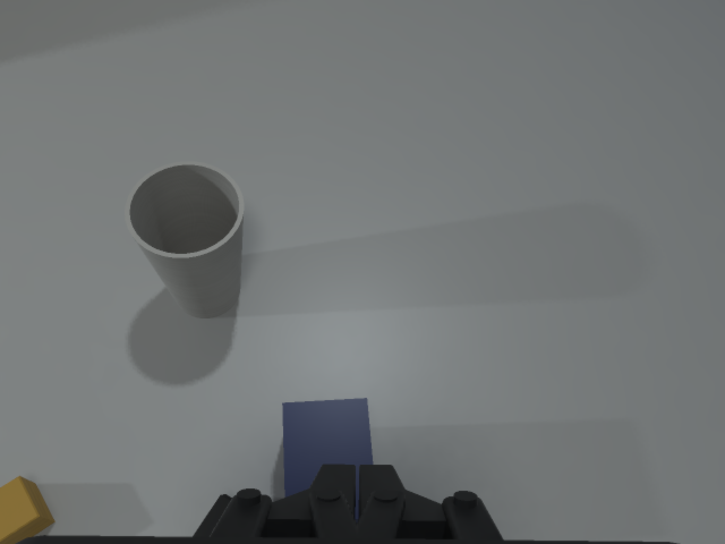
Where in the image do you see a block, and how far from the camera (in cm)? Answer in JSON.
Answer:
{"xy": [324, 440], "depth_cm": 37.5}

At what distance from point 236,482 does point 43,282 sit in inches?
8.56

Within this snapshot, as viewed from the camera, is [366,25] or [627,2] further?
[627,2]

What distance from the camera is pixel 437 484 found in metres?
0.44

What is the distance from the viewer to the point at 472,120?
606mm

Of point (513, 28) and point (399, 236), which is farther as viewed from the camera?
point (513, 28)

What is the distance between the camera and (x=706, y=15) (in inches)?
28.17

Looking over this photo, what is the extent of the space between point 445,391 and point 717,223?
31.2cm

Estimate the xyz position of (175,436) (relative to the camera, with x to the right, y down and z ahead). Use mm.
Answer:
(-132, 116, 440)

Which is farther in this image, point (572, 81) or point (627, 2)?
point (627, 2)

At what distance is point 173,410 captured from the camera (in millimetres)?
448

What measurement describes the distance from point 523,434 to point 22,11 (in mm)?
611

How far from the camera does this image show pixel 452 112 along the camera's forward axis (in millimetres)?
609

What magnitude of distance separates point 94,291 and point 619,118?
513mm

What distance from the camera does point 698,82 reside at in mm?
662

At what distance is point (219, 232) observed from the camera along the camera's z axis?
0.47 metres

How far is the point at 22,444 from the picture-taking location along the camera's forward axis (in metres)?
0.43

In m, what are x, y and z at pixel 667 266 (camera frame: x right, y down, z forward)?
(0.266, -0.004, 0.547)

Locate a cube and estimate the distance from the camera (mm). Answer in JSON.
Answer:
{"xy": [22, 511], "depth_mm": 382}
